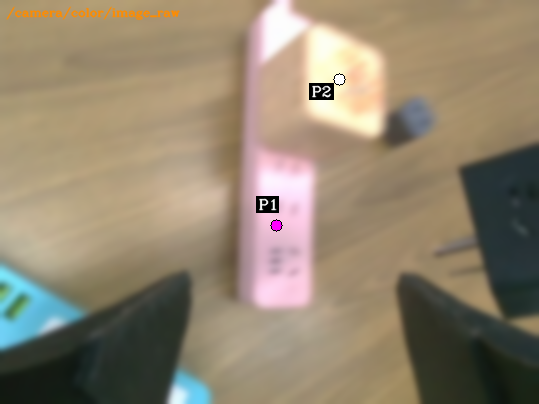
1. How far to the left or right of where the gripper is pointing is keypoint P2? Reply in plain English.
Measured left/right from the fingertips, keypoint P2 sits 22 mm right.
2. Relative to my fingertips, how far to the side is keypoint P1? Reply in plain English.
Compared with the fingertips, keypoint P1 sits off to the side by 16 mm left.
